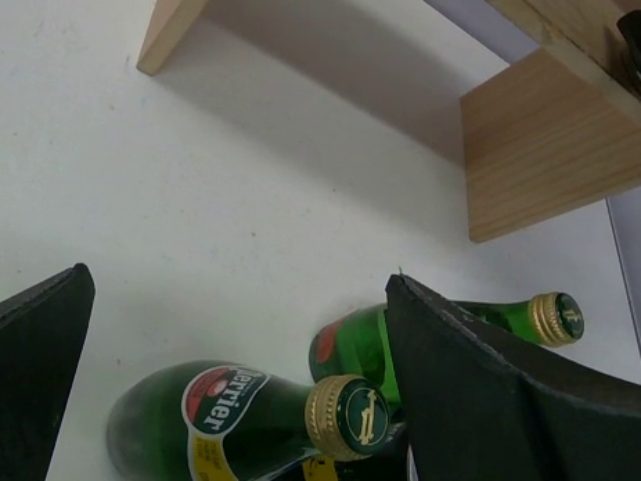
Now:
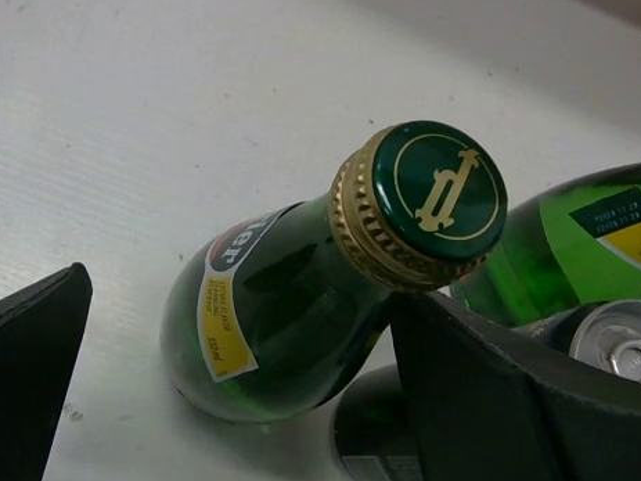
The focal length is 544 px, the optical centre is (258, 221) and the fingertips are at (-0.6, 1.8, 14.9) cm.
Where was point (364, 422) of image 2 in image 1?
out of view
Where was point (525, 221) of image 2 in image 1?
[366, 325]
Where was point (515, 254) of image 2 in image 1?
[360, 342]
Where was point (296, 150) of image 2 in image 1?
[201, 263]
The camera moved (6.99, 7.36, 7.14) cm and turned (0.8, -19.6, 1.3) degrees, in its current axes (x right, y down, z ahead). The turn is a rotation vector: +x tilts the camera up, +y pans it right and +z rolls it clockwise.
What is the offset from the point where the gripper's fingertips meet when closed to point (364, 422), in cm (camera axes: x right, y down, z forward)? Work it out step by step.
In image 1: out of view, so can't triangulate
Depth by eye: about 22.0 cm
Right of the camera = (x - centre x) * depth / focal length = (364 - 258) * 22.0 / 544 = 4.3 cm
Down from the camera = (y - centre y) * depth / focal length = (422 - 221) * 22.0 / 544 = 8.1 cm
From the fingertips = (right, down, depth) - fingertips = (4.3, 8.1, 22.0) - (-0.6, 1.8, 14.9) = (4.9, 6.3, 7.1) cm
Between the fingers? no
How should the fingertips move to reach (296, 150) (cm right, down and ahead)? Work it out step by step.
In image 1: (201, 263)
Lens distortion: small
With the camera's turn undone = (201, 263) rotated by (-0.8, 19.6, -1.3) degrees = (391, 271)
Shift in y = 271 - 150 = 121 px
Pixels from centre = 271 - 221 = 50 px
Depth = (focal length * move down - pixels from centre * move ahead) / shift = (544 * 7.36 - 50 * 7.14) / 121 = (4003.84 - 357) / 121 = 3646.84 / 121 = 30.1 cm
Right of the camera = (x - centre x) * depth / focal length = (296 - 258) * 30.1 / 544 = 2.1 cm
Down from the camera = (y - centre y) * depth / focal length = (150 - 221) * 30.1 / 544 = -3.9 cm
From the fingertips = (right, down, depth) - fingertips = (2.1, -3.9, 30.1) - (-0.6, 1.8, 14.9) = (2.7, -5.7, 15.2) cm
Between the fingers? no
